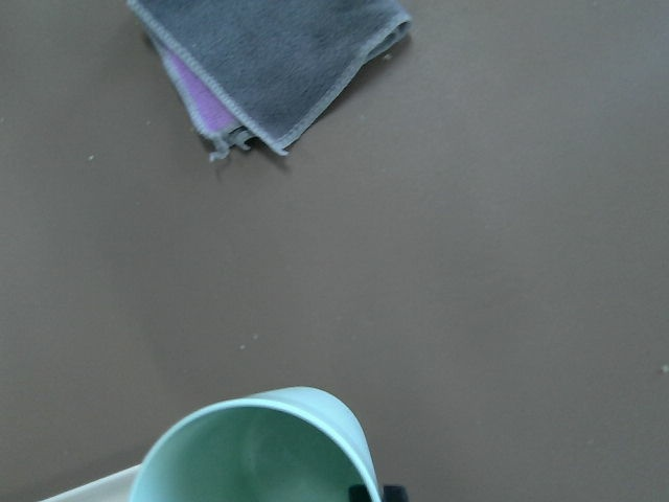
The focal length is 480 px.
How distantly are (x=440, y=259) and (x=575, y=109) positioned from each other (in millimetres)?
103

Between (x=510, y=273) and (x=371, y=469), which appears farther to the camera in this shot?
(x=510, y=273)

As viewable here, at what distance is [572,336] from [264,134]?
0.190m

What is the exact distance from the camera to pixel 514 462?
23.0 cm

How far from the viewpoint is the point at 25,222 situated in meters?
0.298

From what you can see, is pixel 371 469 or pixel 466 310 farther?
pixel 466 310

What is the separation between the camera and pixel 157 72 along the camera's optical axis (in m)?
0.296

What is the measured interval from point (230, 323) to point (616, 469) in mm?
201

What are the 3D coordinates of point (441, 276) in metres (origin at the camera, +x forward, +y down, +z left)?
(0.248, 0.014, -0.054)

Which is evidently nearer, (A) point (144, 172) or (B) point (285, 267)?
(B) point (285, 267)

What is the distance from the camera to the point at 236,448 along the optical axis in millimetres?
214

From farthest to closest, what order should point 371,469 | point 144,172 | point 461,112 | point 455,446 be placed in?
point 144,172
point 461,112
point 455,446
point 371,469

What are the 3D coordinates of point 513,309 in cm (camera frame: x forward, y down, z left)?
(23.9, 2.9, -8.8)

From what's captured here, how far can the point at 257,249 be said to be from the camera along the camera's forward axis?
0.880ft

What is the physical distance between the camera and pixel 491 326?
24.0 centimetres

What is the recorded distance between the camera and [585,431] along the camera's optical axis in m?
0.226

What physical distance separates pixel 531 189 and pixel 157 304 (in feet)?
0.695

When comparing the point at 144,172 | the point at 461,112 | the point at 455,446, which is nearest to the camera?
the point at 455,446

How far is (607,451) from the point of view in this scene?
0.223m

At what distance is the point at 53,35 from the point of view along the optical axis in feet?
1.029

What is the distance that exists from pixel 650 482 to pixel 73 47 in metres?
0.401

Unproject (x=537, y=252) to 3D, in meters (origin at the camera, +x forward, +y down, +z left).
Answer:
(0.241, 0.002, -0.101)

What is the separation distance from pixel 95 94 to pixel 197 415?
222 millimetres
